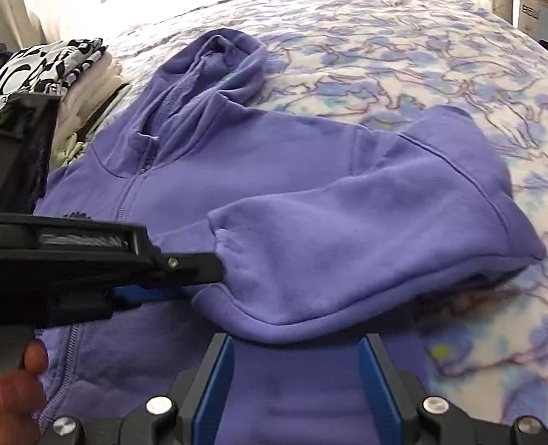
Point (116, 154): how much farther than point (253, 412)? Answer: 22.7 cm
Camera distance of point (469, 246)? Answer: 15.3 cm
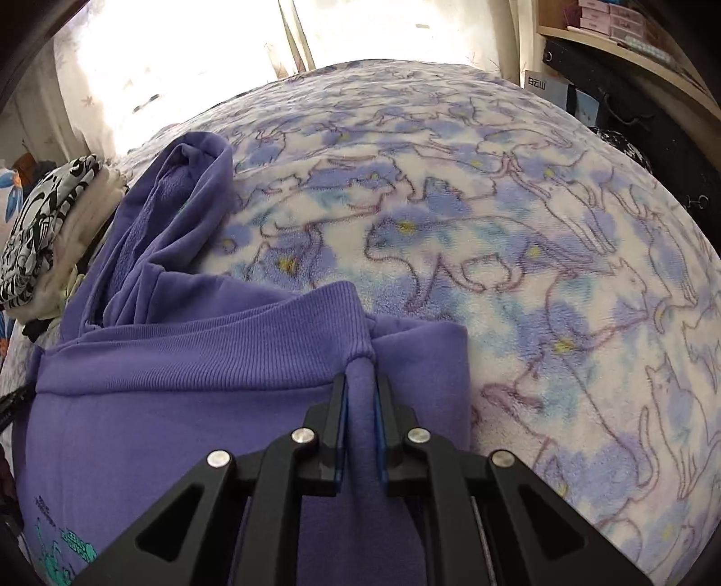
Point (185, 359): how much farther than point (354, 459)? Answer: 3.7 cm
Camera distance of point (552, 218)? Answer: 17.8 cm
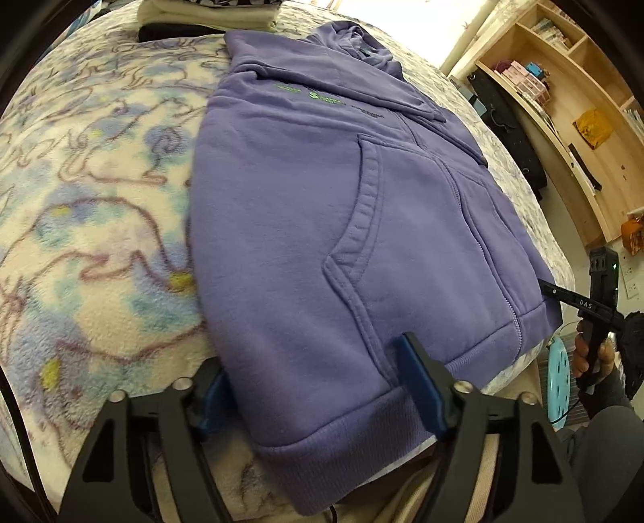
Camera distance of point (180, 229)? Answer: 11.2 cm
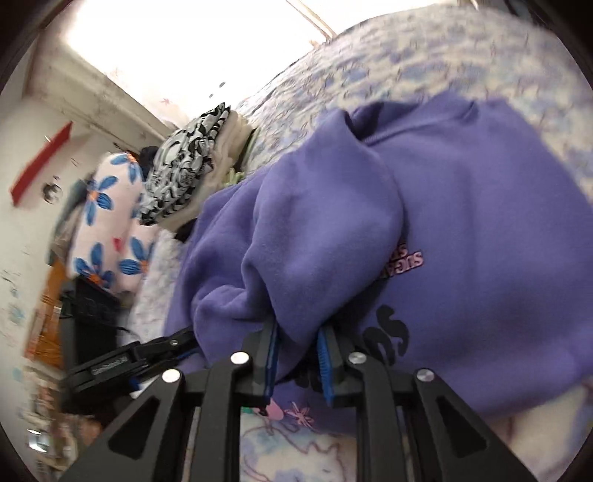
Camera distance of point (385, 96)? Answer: 25.6 cm
